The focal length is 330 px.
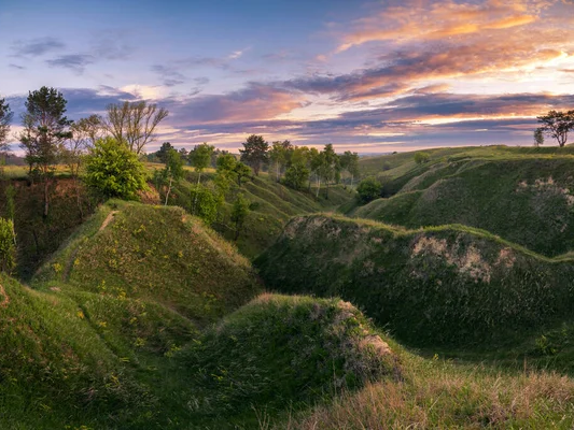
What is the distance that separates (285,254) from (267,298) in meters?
22.0

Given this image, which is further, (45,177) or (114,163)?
(45,177)

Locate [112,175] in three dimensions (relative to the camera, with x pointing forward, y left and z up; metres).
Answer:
(46.97, 24.80, 5.56)

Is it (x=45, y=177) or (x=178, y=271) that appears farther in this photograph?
(x=45, y=177)

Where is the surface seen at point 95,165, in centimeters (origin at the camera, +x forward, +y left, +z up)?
(4628, 2687, 699)

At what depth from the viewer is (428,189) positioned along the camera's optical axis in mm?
68278

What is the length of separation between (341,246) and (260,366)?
24.9 m

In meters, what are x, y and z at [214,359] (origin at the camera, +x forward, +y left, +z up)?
(17.46, 3.80, -7.62)

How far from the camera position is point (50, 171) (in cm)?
6832

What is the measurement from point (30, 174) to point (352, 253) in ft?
207

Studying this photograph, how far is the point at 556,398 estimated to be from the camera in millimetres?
7619

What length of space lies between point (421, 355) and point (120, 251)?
29753 mm

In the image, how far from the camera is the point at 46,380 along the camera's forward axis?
519 inches

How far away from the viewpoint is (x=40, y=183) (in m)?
63.8

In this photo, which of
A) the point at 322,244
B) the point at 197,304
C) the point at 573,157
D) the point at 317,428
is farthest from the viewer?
the point at 573,157

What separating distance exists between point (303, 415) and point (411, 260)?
25159 mm

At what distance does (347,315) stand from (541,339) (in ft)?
48.2

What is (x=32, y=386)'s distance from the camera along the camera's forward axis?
12.7 metres

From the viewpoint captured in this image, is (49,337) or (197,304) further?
(197,304)

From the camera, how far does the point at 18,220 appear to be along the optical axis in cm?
5711

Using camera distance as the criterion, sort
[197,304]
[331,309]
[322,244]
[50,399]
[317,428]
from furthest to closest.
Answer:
[322,244], [197,304], [331,309], [50,399], [317,428]

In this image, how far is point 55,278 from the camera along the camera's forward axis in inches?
1083

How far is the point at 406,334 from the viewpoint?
2687cm
